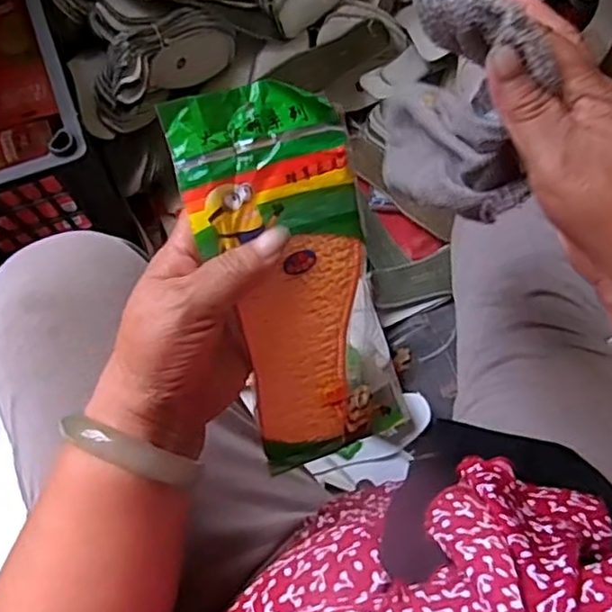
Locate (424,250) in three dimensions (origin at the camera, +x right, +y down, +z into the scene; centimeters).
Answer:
(16.7, -7.8, 89.9)

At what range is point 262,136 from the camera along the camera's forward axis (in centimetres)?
31.0

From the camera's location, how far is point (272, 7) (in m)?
0.880

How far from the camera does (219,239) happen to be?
12.33 inches

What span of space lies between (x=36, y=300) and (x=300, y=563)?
0.219 m

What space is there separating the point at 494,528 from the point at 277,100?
0.726 feet

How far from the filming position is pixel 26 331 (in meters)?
0.385

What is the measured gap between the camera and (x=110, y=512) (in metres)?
0.297

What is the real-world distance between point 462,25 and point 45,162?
49.3 centimetres

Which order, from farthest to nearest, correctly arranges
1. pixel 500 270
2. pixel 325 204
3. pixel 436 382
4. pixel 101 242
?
pixel 436 382, pixel 500 270, pixel 101 242, pixel 325 204

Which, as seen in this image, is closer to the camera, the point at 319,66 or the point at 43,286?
the point at 43,286

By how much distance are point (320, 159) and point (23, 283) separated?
0.210m

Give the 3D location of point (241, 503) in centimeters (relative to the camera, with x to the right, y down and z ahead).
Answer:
(-4.1, 12.7, 42.2)

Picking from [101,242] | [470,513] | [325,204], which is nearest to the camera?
[470,513]

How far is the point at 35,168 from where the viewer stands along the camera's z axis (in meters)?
0.645

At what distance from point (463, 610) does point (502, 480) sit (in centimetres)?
8.9

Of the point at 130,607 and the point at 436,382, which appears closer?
the point at 130,607

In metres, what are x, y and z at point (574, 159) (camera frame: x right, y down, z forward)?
(0.108, -0.059, 0.252)

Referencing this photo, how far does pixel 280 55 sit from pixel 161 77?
175mm

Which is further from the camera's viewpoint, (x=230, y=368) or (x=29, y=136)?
(x=29, y=136)

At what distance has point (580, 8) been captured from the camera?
0.969 metres

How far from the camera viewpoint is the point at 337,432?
0.375 meters

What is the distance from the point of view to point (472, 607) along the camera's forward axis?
0.240 metres
